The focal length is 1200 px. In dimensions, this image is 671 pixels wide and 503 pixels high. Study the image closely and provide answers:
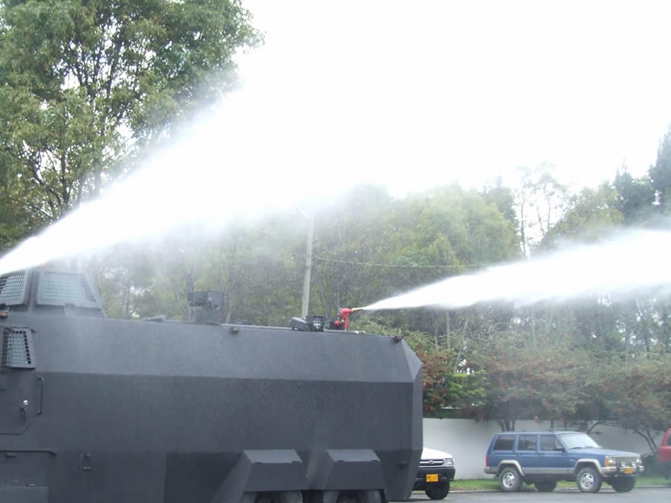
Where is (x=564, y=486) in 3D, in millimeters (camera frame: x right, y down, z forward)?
(6932, 7134, 37026)

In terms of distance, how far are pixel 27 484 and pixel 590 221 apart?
1696 inches

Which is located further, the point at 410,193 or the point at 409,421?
the point at 410,193

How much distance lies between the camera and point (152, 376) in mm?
14345

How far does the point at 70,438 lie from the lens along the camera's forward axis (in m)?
13.5

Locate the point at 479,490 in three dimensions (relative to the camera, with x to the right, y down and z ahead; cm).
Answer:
(408, 681, 3453)

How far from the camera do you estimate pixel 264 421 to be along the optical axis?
50.1 feet

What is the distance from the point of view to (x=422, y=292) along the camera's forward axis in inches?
728

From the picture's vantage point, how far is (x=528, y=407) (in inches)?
1530

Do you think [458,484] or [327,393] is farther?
[458,484]

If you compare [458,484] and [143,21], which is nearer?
[143,21]

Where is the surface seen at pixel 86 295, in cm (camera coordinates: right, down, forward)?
(-302, 53, 1435)

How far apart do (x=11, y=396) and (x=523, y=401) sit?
2732 cm

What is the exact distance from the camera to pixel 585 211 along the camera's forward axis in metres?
54.6

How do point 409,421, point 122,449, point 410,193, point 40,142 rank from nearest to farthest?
1. point 122,449
2. point 409,421
3. point 40,142
4. point 410,193

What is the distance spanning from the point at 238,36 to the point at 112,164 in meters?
4.82

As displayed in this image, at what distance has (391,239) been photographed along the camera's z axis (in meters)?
45.7

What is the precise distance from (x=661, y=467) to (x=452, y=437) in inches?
330

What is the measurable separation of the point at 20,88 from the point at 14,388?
1261cm

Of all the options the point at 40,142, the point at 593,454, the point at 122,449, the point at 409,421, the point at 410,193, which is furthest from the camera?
the point at 410,193

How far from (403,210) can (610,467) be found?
62.8 ft

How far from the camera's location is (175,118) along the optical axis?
82.8ft

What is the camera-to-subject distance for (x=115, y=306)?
2871 cm
